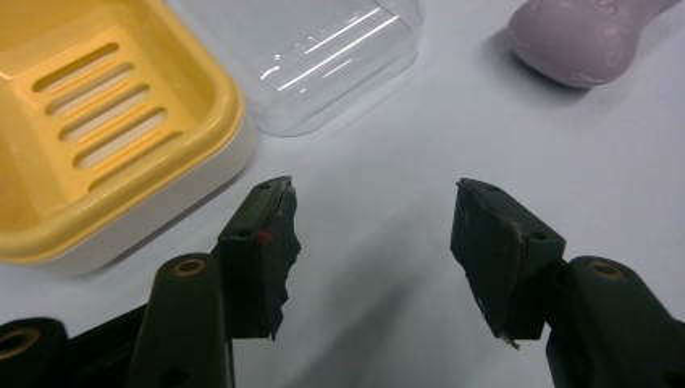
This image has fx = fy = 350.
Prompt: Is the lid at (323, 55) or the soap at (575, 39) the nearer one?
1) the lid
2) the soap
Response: 2) the soap

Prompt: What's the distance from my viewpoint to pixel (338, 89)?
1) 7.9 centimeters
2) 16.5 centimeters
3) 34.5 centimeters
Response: 2) 16.5 centimeters

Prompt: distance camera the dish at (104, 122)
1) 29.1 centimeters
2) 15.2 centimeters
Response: 2) 15.2 centimeters

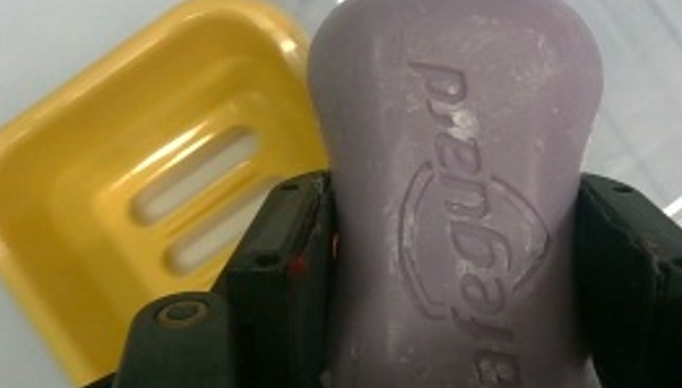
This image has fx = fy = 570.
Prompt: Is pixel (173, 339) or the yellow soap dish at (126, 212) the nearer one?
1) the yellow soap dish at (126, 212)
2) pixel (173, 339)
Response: 2) pixel (173, 339)

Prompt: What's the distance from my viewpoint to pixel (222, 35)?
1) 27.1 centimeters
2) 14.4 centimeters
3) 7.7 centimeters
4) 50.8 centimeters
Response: 2) 14.4 centimeters

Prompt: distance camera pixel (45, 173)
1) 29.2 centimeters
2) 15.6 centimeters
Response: 2) 15.6 centimeters

